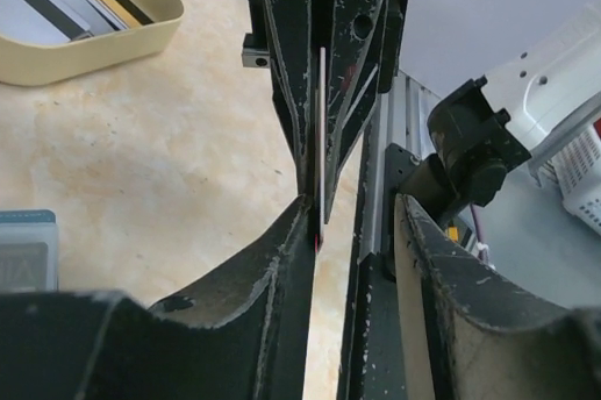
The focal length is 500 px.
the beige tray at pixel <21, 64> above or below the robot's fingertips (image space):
Above.
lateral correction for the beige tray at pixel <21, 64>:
Left by 22.1 cm.
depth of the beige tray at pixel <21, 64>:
33.1 cm.
